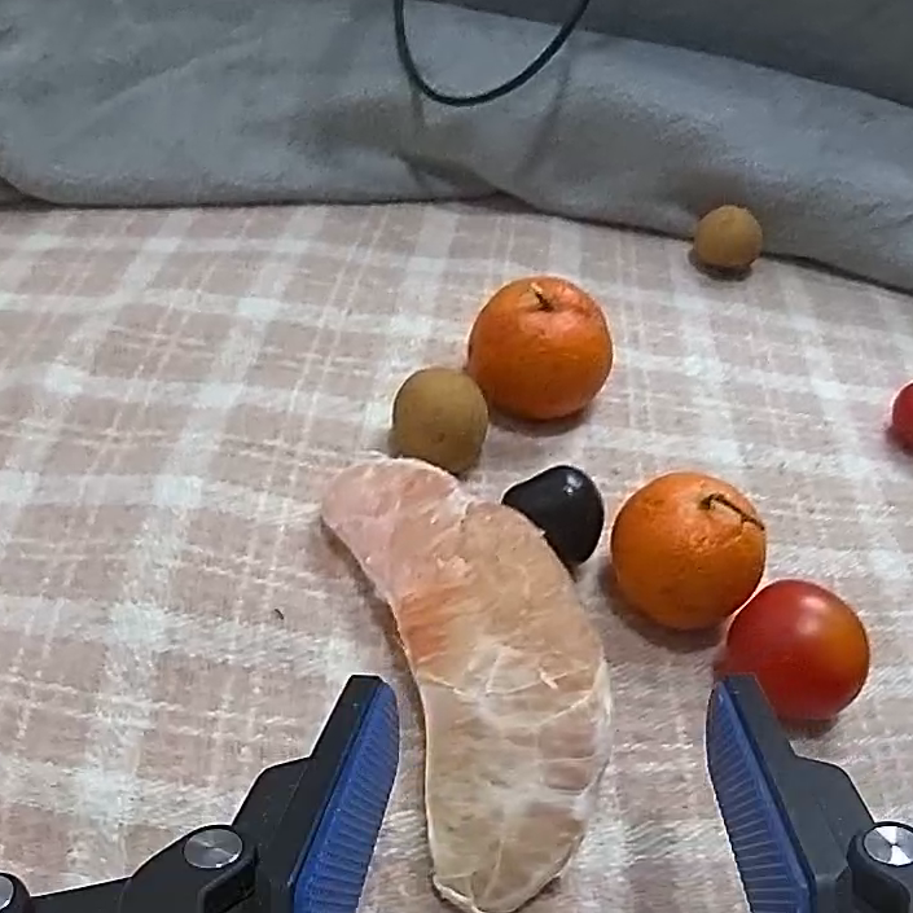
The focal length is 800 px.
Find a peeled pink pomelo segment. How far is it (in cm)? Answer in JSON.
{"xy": [500, 642], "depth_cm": 15.1}
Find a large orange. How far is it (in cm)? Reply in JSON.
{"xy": [687, 536], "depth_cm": 17.2}
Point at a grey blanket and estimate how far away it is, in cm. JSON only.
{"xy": [830, 34], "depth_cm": 30.3}
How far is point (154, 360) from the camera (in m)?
0.210
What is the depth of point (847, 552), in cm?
21.9
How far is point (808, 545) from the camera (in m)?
0.217
